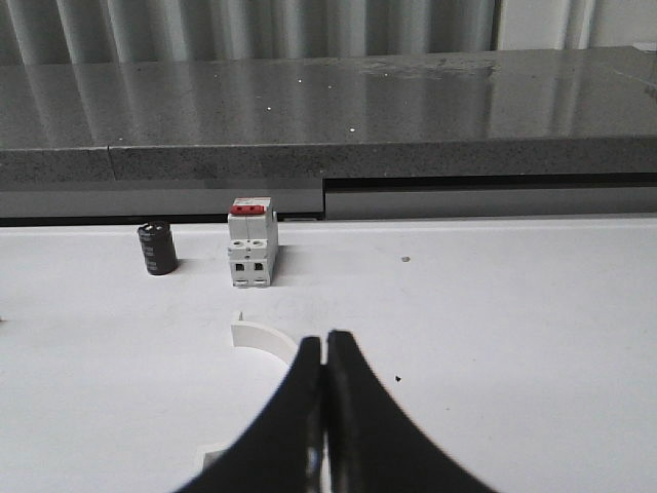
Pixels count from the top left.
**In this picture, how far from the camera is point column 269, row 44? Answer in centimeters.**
Somewhere near 105.0 cm.

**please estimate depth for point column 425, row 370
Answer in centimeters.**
The depth is 36.9 cm.

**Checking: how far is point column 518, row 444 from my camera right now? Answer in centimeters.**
Point column 518, row 444 sits about 31.0 cm away.

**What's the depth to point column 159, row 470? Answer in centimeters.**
Somewhere near 30.5 cm.

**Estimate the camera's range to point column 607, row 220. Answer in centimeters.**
Its depth is about 56.3 cm.

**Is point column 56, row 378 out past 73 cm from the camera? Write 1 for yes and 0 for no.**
0

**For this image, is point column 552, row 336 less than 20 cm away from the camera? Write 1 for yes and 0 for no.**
0

